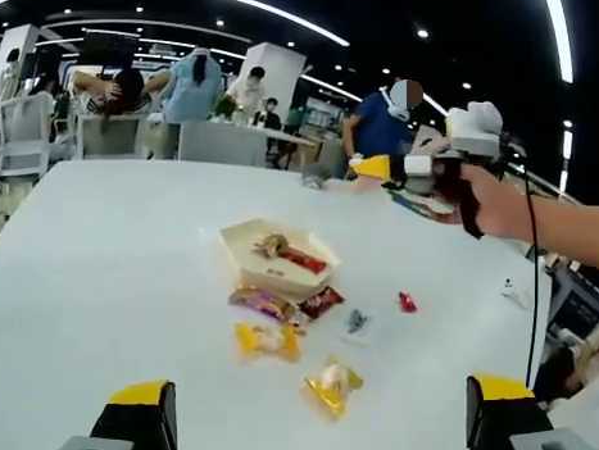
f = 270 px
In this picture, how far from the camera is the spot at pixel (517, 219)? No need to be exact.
25 cm
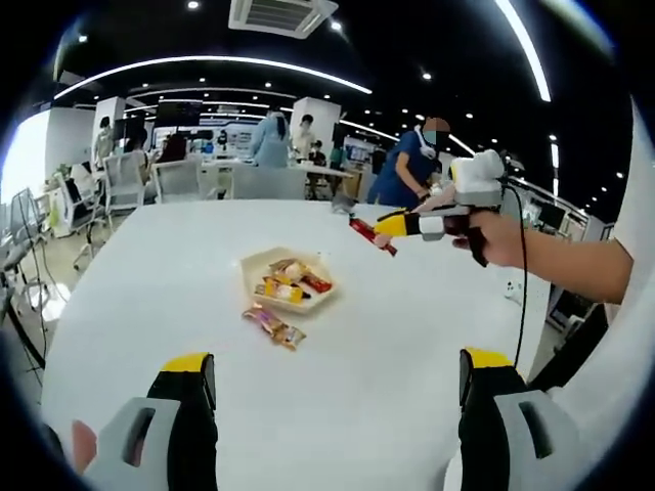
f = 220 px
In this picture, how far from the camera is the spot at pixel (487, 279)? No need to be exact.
67 cm
